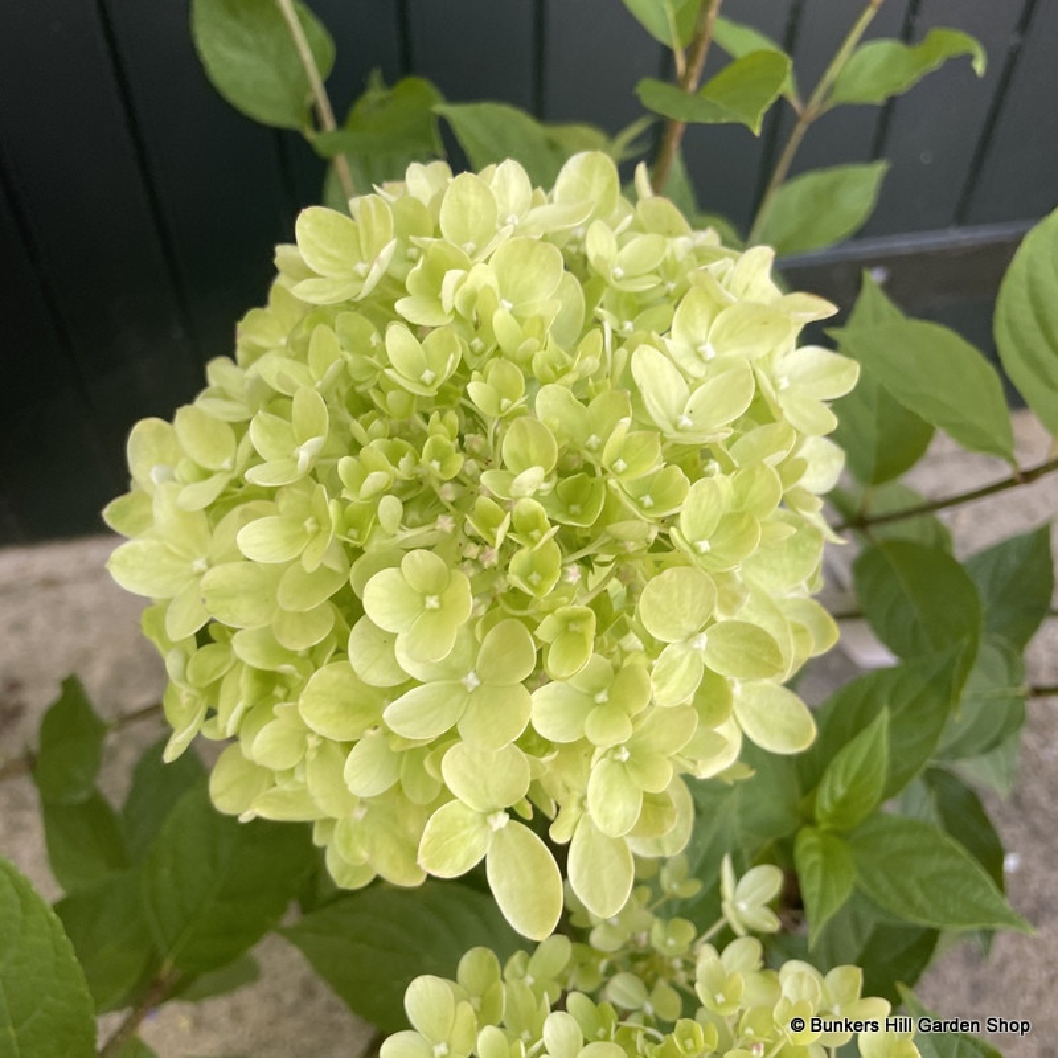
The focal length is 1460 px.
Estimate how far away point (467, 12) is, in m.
0.49
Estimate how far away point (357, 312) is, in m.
0.32
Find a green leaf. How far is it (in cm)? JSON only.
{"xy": [397, 942], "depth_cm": 36.9}
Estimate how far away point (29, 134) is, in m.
0.48
